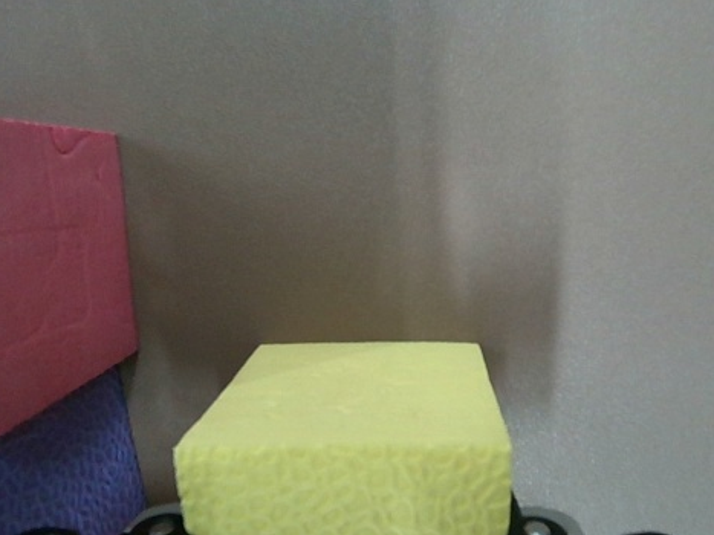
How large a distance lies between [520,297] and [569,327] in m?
0.016

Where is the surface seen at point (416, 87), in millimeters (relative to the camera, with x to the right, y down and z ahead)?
(15, -46, 150)

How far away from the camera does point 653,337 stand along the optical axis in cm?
15.4

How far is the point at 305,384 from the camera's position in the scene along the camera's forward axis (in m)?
0.134

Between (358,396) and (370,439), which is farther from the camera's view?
(358,396)

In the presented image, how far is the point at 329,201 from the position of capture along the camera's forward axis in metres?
0.157

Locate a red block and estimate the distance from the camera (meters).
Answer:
(9,275), 0.120 meters

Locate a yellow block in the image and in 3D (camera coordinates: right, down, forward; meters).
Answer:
(349, 488), at (-0.001, 0.039, 0.105)

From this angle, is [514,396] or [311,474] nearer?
[311,474]

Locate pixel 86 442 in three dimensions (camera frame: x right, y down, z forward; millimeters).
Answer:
(-66, 43, 149)

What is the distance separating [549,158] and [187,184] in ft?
0.311

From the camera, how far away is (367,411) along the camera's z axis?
0.116 metres

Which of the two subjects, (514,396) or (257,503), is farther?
(514,396)

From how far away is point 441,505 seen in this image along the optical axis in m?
0.104

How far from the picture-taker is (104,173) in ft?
0.504

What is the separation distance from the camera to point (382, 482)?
0.104m

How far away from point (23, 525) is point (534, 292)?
0.420ft

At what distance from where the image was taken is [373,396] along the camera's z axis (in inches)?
4.90

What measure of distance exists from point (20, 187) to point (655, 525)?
18.2 centimetres
